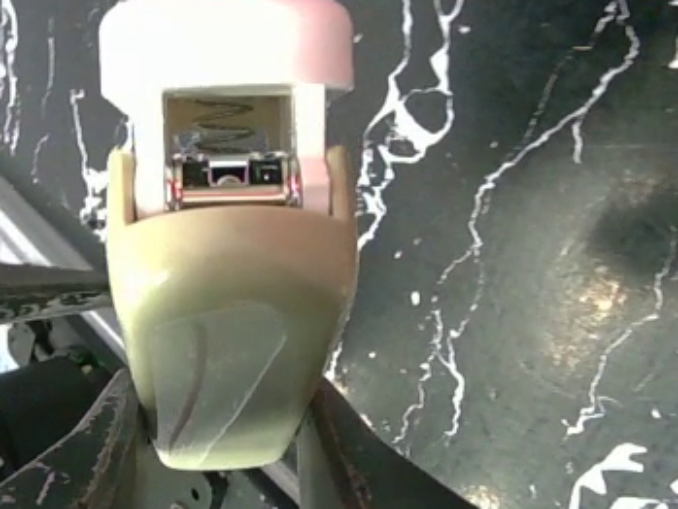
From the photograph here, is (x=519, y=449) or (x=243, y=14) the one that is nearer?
(x=243, y=14)

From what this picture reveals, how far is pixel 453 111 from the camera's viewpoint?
23.3cm

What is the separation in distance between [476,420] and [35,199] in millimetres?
292

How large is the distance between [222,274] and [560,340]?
6.27 inches

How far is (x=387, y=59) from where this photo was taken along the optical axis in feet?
0.81

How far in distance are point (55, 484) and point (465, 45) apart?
18.0cm

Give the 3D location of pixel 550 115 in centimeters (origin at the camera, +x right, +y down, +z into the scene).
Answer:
(5.6, -3.7, 21.4)

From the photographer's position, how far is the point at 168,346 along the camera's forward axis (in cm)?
9.6

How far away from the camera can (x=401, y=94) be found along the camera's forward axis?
24.4 centimetres

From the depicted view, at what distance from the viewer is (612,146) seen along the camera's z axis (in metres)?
0.20

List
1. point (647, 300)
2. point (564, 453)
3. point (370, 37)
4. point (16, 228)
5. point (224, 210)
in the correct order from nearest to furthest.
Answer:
point (224, 210), point (647, 300), point (564, 453), point (370, 37), point (16, 228)

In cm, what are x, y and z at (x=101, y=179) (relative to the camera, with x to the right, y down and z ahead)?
(-11.8, -3.8, 37.1)

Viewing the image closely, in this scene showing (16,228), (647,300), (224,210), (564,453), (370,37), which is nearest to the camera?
(224,210)

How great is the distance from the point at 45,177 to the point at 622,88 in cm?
31.2

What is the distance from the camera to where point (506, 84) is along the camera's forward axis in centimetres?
22.1

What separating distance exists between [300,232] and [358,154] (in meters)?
0.18

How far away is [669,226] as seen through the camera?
19.9 cm

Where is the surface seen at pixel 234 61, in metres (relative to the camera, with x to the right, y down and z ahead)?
(-0.012, -0.022, 0.086)

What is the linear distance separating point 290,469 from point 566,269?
145 mm

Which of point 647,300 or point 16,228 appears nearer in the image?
point 647,300

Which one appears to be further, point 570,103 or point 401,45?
point 401,45

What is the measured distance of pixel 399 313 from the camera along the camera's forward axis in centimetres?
26.0

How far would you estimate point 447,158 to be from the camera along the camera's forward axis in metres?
0.24
